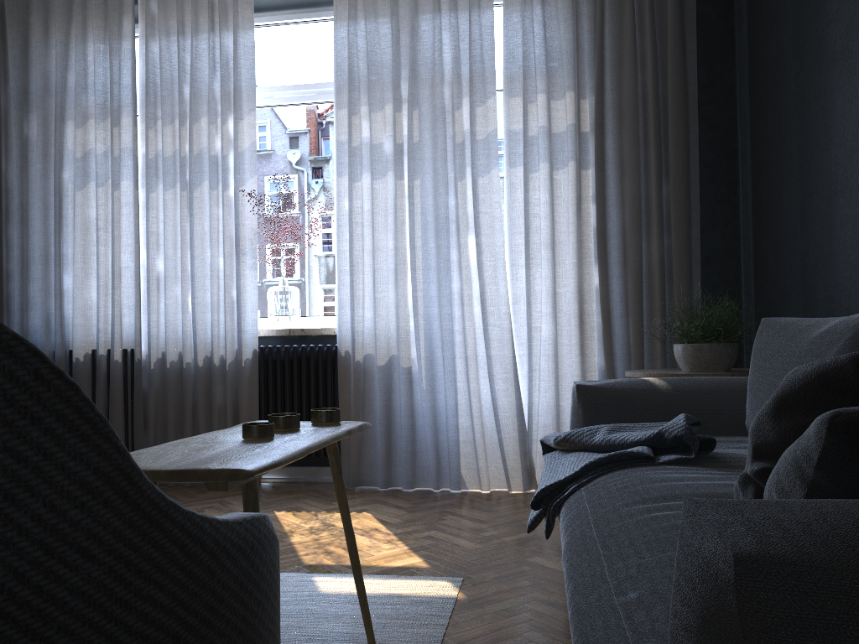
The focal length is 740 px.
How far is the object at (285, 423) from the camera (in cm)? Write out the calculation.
Opposite edges: (242, 431), (339, 412)
True size ≈ 22.0 cm
Apparent size = √((339 − 242)² + (431 − 412)²) = 99 px
Depth = focal length × true size / apparent size = 740 × 22.0 / 99 = 164.4 cm
